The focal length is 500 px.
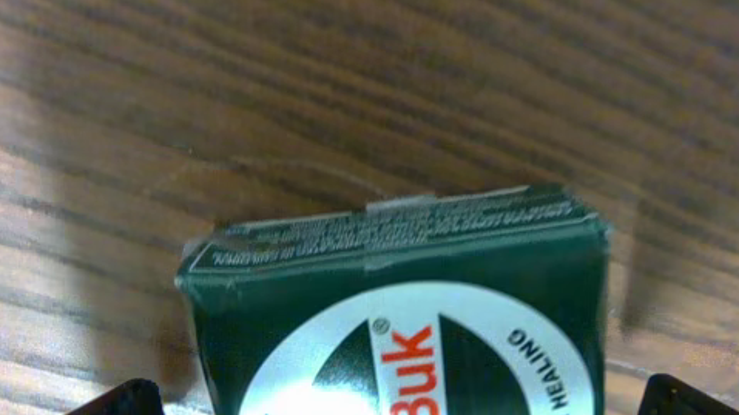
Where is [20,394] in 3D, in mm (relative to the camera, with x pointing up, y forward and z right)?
(-37, 100, -69)

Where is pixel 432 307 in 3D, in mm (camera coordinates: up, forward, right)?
(-14, 70, 9)

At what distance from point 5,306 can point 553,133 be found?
106 mm

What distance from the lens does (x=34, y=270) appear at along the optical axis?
0.303 feet

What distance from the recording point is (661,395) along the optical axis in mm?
85

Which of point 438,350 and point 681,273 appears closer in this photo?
point 438,350

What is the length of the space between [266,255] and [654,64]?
2.92 inches

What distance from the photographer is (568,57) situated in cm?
8.6

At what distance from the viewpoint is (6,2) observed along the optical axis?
0.259 ft

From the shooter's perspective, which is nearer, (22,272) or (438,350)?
(438,350)

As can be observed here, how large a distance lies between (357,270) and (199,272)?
0.022 meters

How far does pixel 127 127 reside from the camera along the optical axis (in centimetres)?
8.5

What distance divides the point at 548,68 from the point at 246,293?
0.204 ft

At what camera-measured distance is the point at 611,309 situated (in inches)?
4.03

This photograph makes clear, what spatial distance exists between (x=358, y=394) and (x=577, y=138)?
0.194 feet

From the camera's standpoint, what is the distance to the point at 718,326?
10.5 cm

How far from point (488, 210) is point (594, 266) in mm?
19

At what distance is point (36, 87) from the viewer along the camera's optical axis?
0.272 feet

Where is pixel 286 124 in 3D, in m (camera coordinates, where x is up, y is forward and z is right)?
(0.014, 0.086, -0.014)

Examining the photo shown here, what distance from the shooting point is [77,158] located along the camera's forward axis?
8.7 centimetres
